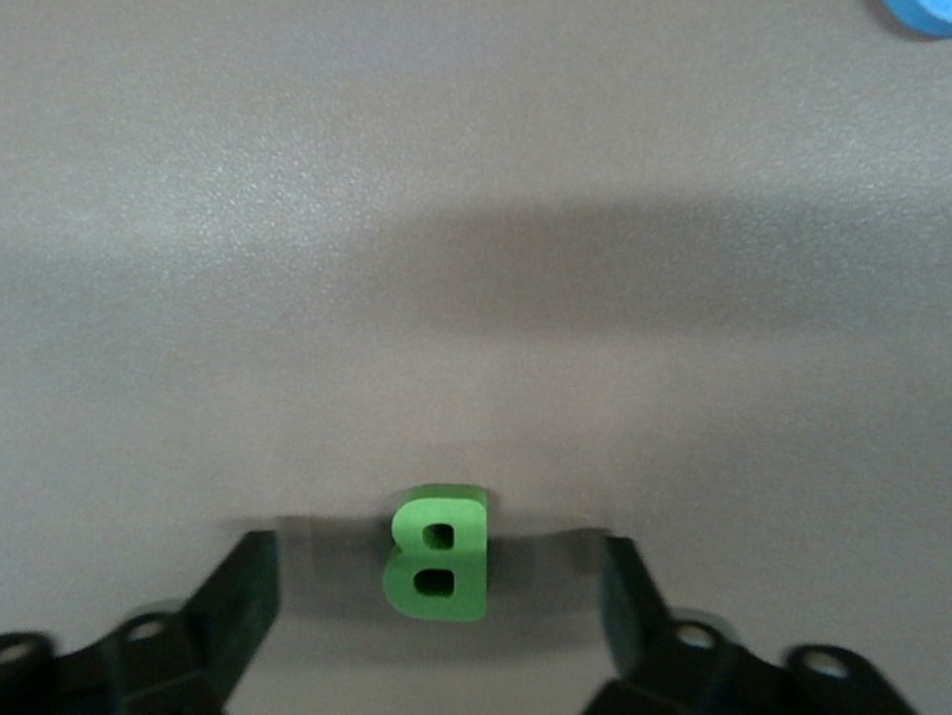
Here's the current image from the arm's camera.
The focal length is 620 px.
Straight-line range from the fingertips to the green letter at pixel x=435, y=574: 0.013 metres.
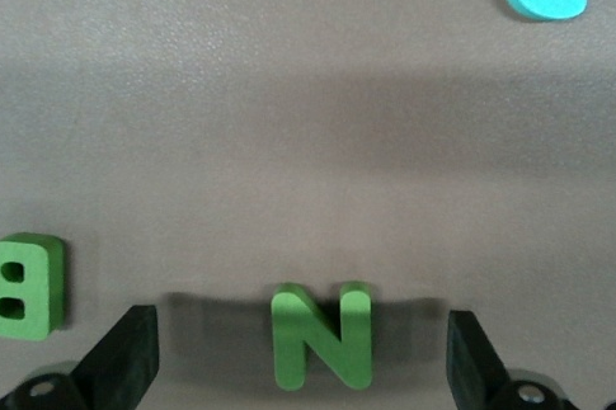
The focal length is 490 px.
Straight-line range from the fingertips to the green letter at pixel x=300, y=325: 0.020 metres.
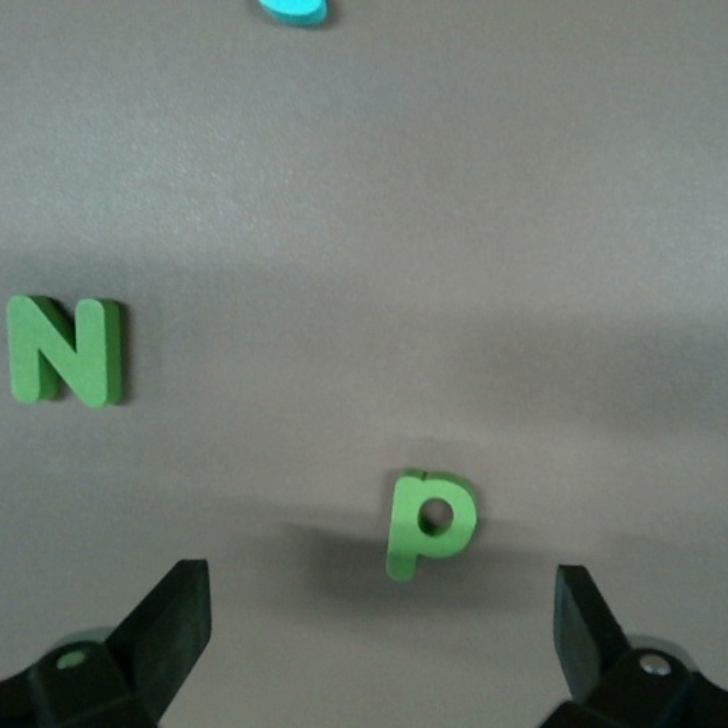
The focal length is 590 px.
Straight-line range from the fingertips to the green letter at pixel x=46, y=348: 0.119 metres.
